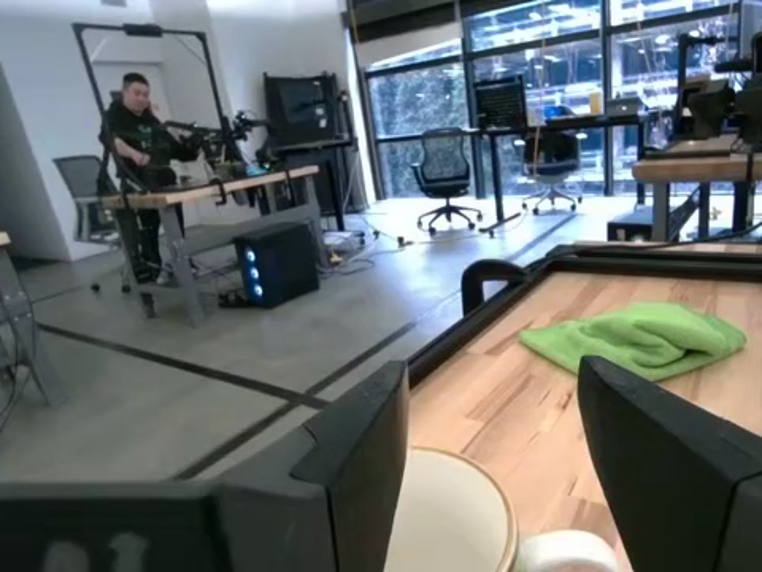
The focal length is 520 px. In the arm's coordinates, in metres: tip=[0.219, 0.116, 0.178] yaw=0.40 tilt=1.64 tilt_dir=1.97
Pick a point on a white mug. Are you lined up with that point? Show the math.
White mug: pixel (446, 509)
Where the gripper would land if lowered straight down: below the image
Gap right in the image ~ -0.017 m
Gap up in the image ~ 0.060 m
Image right, in the arm's axes = (cos(yaw), sin(yaw)) = (cos(0.40), sin(0.40)) = (0.921, 0.389)
Image up, in the arm's axes = (-sin(yaw), cos(yaw)) = (-0.389, 0.921)
Move = gap right * image right + gap up * image up = -0.017 * (0.921, 0.389) + 0.060 * (-0.389, 0.921) = (-0.039, 0.049) m
Target = tip + move = (0.219, 0.116) + (-0.039, 0.049) = (0.180, 0.165) m
Distance to move = sqrt((-0.039)**2 + 0.049**2) = 0.063 m
Lined up (within 0.02 m)? 0.063 >= 0.02, so no
